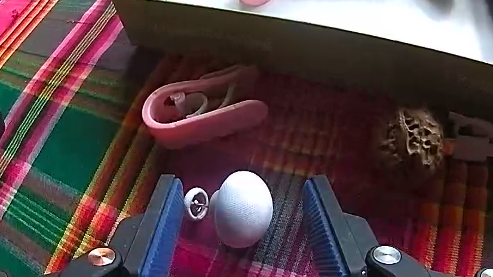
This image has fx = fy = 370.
To get to the brown nut, must the small white ball move right or left in the picture?
right
I'm trying to figure out the layout here. Is the pink clip on the left or the right of the green box at (332,52) in the photo?
left
Answer up or down. In the frame, which way is the brown nut from the green box at (332,52)?
down
Is the small white ball narrow enough to be grasped by fingers that can open only to 8.3 millimetres? Reply YES or NO.
NO
can you tell me if the pink clip is down or up from the small white ball in the picture?
up
